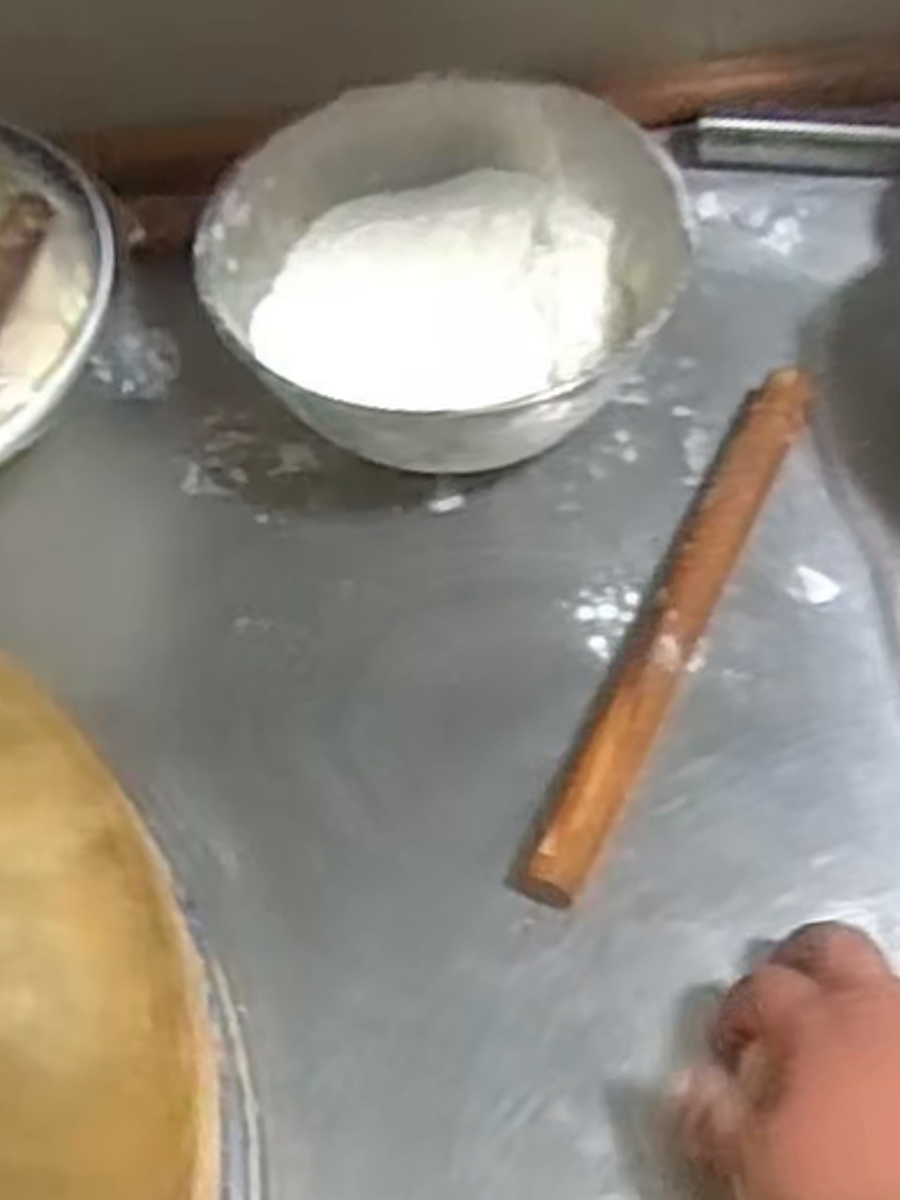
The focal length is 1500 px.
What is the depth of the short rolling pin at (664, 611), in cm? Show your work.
Edge pixels: (794, 368), (537, 902)
True span ≈ 24.6 cm
Span in the image = sqrt((794 - 537)^2 + (902 - 368)^2) = 593 px
Depth = focal length * true span / span in the image = 1500 * 24.6 / 593 = 62.2 cm
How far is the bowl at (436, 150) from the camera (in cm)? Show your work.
Edge pixels: (191, 255), (693, 255)
True span ≈ 22.8 cm
Span in the image = 693 - 191 = 502 px
Depth = focal length * true span / span in the image = 1500 * 22.8 / 502 = 68.1 cm
